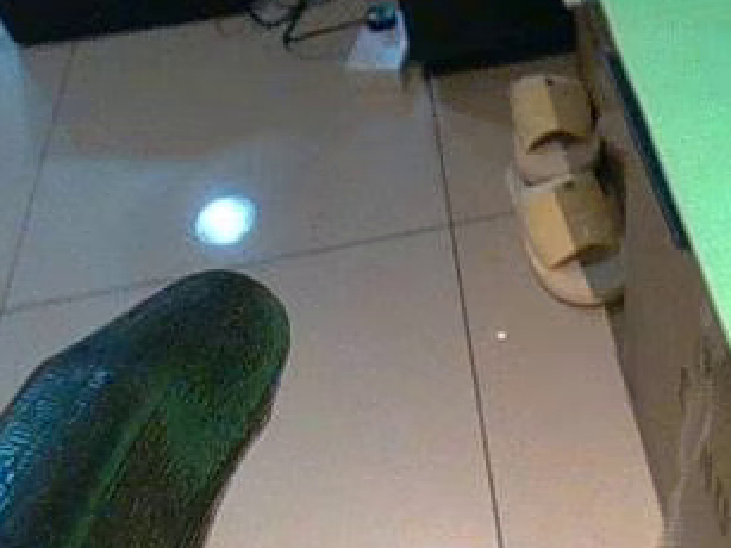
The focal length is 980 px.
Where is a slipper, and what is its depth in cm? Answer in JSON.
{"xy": [570, 220], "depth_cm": 99.3}
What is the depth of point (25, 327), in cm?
106.6
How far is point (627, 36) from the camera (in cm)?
39.5
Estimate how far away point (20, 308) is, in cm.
108.4
